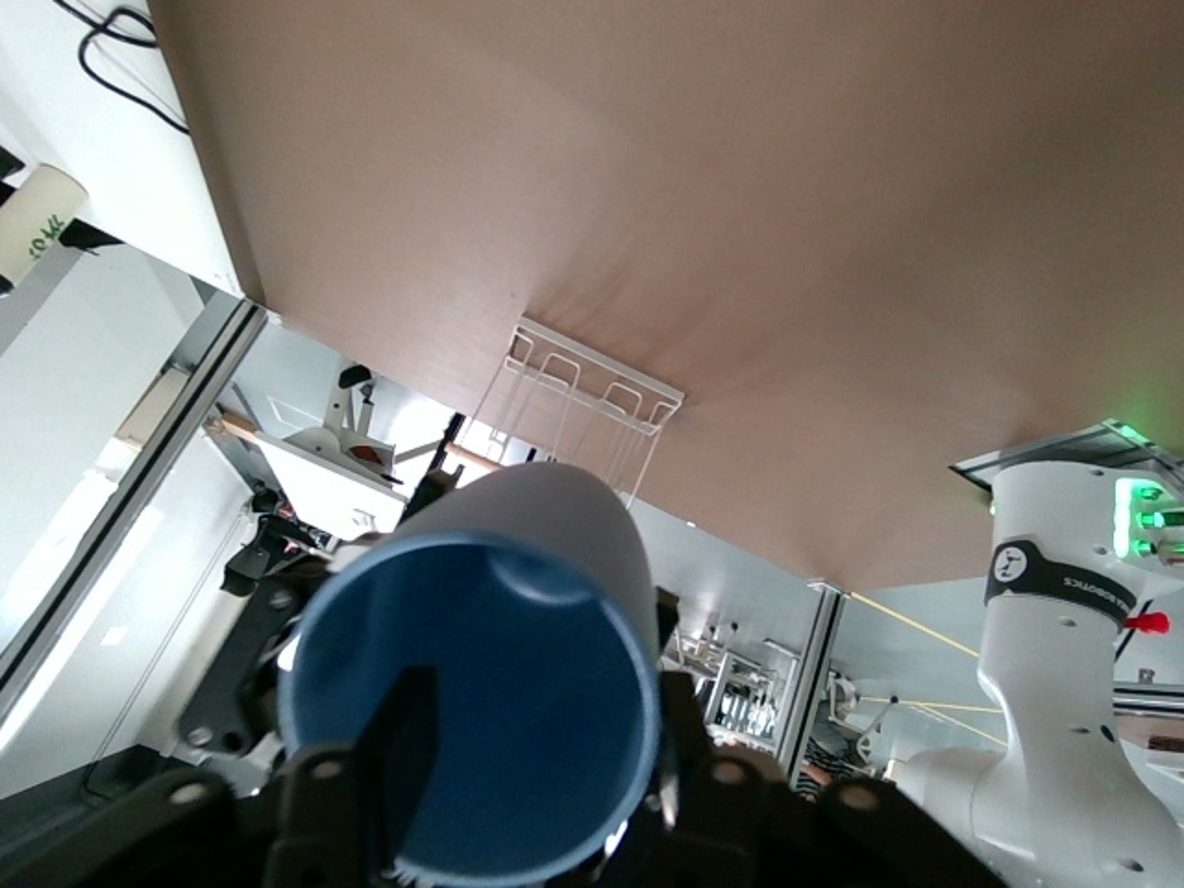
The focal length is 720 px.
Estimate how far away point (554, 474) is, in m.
0.20
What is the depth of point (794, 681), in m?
1.44
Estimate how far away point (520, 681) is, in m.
0.21
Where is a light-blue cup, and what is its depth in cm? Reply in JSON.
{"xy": [511, 587], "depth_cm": 23.6}
